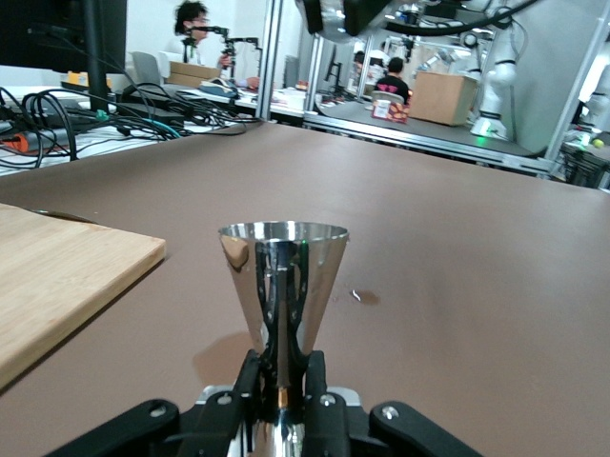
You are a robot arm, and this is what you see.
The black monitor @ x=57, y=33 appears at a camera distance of 816 mm.
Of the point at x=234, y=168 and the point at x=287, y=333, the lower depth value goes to the point at x=287, y=333.
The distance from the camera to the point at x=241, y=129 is 1115 mm.
